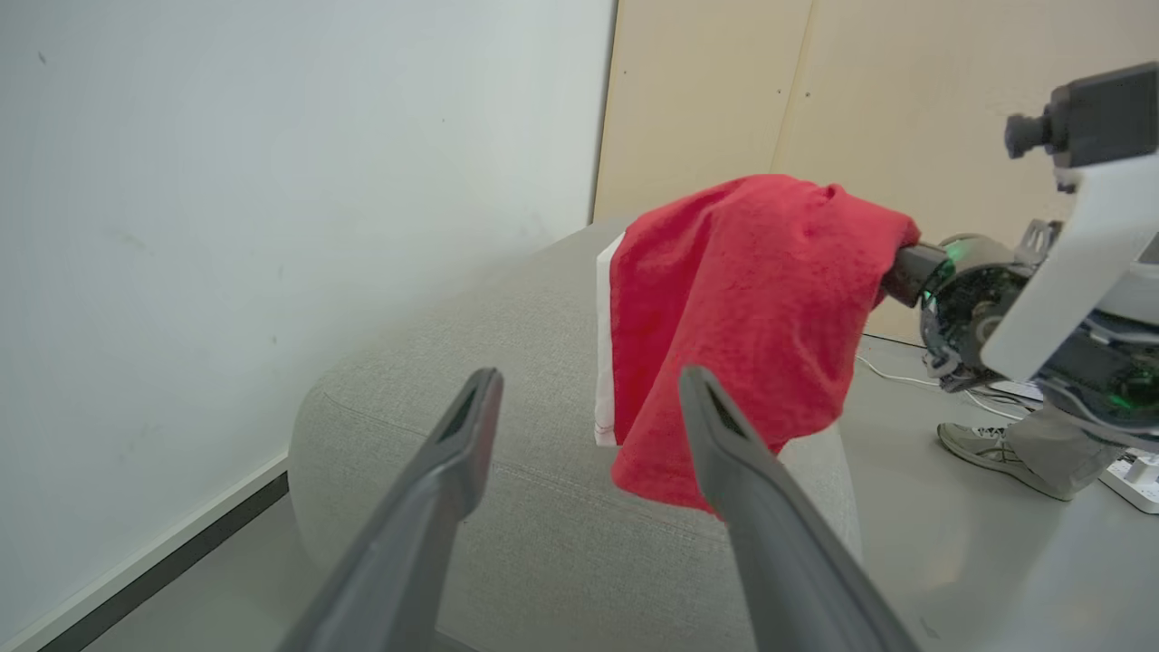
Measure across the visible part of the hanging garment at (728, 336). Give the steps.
Actual size ≈ 13.4 cm
Edge pixels: (607, 282), (847, 390)
Apparent size = sqrt((847 - 607)^2 + (390 - 282)^2) = 263 px
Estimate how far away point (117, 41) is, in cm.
38.6
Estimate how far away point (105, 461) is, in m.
0.463
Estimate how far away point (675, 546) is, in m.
0.336
